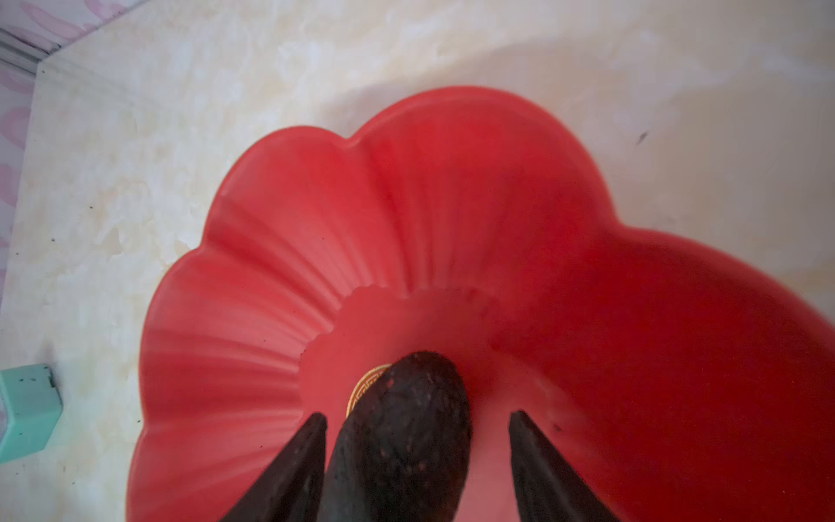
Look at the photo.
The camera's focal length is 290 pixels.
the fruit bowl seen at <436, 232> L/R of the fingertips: Right.
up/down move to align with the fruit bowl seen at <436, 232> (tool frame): 44 millimeters up.
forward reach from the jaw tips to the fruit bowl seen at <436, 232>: 47 millimeters.
